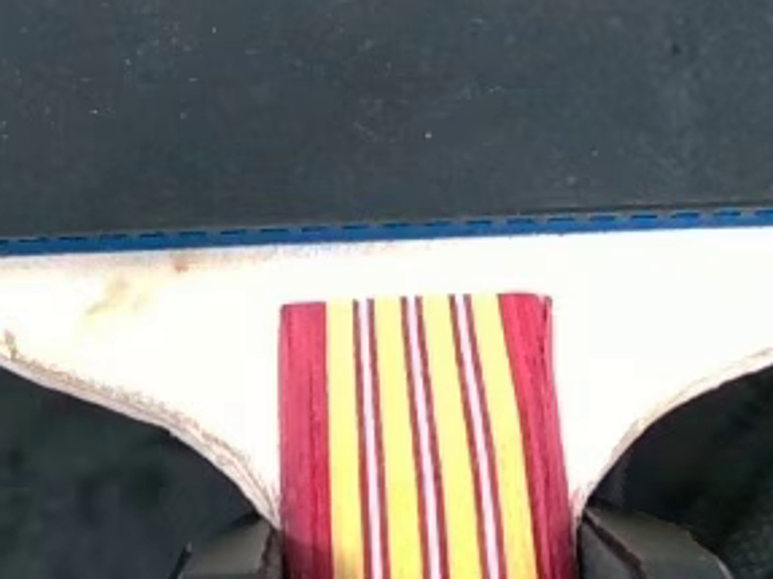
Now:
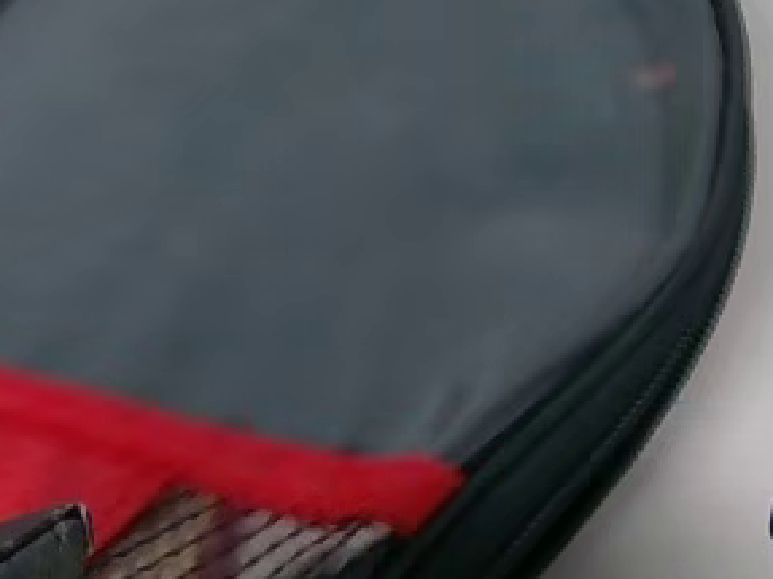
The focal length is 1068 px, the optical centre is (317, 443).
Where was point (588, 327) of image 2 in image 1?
out of view
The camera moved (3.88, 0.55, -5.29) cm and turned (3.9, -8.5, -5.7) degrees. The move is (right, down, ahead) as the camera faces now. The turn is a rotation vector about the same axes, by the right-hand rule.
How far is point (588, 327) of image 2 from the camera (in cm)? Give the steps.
Same point in image 1: out of view, so can't triangulate
Estimated depth ≈ 17.3 cm
